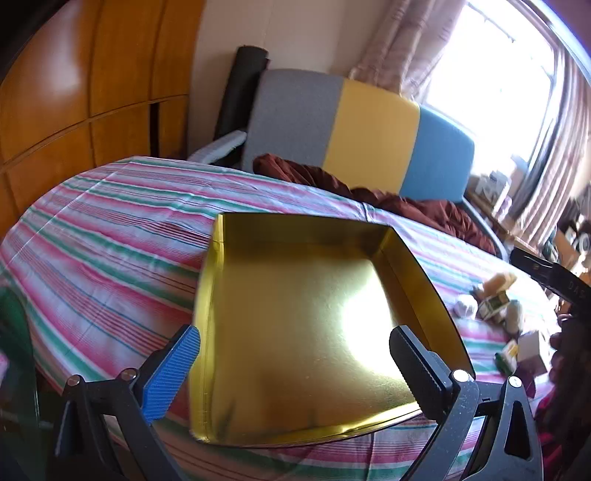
I need to know which of pixel (x=291, y=97) and the shallow gold box near (x=295, y=326) is farther from the camera. Answer in a sentence.
Answer:
My answer is pixel (x=291, y=97).
Compare the depth of the striped tablecloth near (x=111, y=228) and the dark red cloth near (x=392, y=201); which is closer to the camera? Answer in a sentence.
Answer:
The striped tablecloth is the nearer one.
From where the camera sits, does pixel (x=277, y=360) lie nearer than pixel (x=292, y=174)? Answer yes or no.
Answer:
Yes.
From where this photo was taken, how far away is pixel (x=470, y=158) in cm? Answer in a sentence.
Answer:
The depth is 82.8 centimetres.
Checking: how far is pixel (x=172, y=250) from my camera right now in cm? Answer in a sentence.
Answer:
The camera is 30.1 centimetres from pixel (x=172, y=250).
